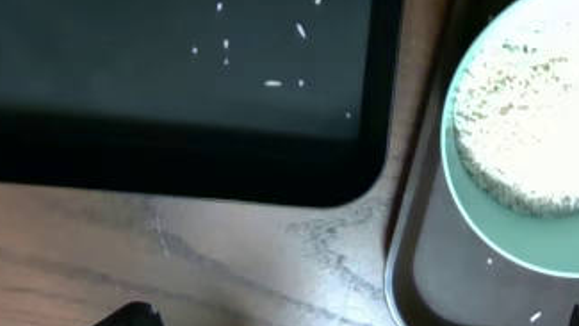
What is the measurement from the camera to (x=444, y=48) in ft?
0.799

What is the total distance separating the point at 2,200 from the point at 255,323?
13.3 centimetres

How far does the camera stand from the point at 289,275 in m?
0.288

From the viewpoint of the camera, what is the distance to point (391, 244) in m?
0.278

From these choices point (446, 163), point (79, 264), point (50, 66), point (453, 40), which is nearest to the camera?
point (446, 163)

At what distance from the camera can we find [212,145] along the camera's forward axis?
0.267 m

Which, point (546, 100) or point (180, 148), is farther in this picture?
point (180, 148)

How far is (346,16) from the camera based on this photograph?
9.59 inches

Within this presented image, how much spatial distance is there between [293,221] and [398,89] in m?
0.080

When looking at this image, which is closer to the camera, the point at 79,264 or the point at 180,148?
the point at 180,148

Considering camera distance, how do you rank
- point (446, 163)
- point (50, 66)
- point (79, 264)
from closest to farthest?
point (446, 163), point (50, 66), point (79, 264)

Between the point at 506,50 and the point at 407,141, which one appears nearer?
the point at 506,50

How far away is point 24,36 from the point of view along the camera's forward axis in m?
0.260

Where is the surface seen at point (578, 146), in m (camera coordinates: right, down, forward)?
(0.127, -0.007, 0.240)

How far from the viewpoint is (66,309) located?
30.5cm

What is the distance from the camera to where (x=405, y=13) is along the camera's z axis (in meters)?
0.243

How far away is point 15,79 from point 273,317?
0.162 m

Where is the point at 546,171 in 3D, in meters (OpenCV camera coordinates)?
(0.113, 0.004, 0.244)

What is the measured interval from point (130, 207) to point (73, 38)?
0.081m

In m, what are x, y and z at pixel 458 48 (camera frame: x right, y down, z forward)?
(0.073, -0.049, 0.241)

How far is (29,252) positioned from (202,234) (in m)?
0.084

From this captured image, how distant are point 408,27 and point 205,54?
0.089 metres

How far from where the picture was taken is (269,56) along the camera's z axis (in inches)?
9.93
